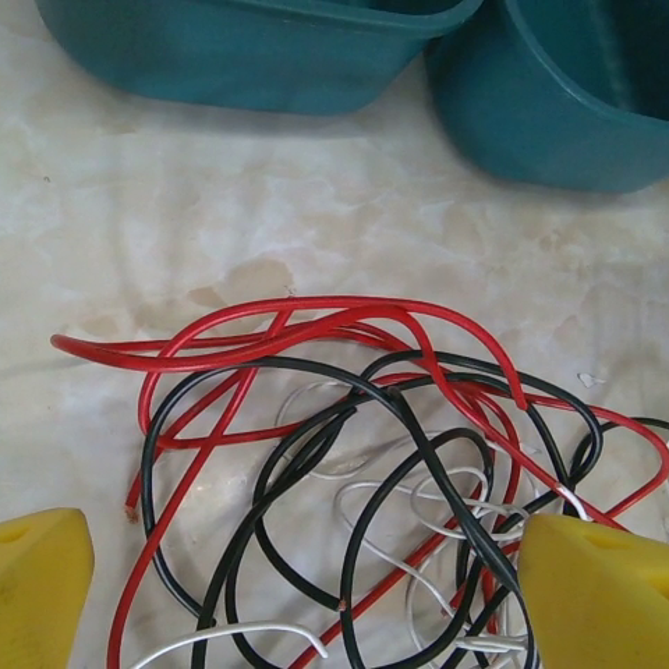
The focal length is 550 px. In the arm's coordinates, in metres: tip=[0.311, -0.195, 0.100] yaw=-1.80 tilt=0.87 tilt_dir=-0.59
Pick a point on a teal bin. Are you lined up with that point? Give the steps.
Teal bin: at (634, 87)
Spot straight below the gripper: (196, 536)
Offset right in the picture: about 0.228 m
Offset up in the picture: about 0.240 m
Picture right, in the arm's axes = (cos(yaw), sin(yaw)) = (cos(-1.80), sin(-1.80)) = (-0.227, -0.974)
Picture up, in the arm's axes = (-sin(yaw), cos(yaw)) = (0.974, -0.227)
Move = offset right * picture right + offset up * picture up = 0.228 * (-0.227, -0.974) + 0.240 * (0.974, -0.227) = (0.182, -0.277) m
New position = tip + move = (0.311, -0.195) + (0.182, -0.277) = (0.493, -0.472) m
Distance to move = sqrt(0.182^2 + (-0.277)^2) = 0.331 m
Lined up (within 0.02 m)? 0.331 >= 0.02, so no
